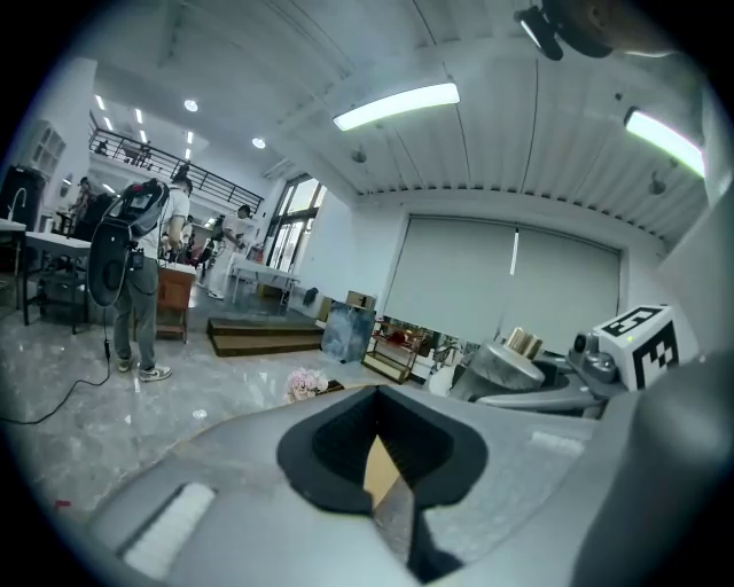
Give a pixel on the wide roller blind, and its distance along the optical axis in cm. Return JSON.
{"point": [505, 282], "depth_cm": 191}
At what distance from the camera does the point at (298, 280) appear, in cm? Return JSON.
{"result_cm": 311}
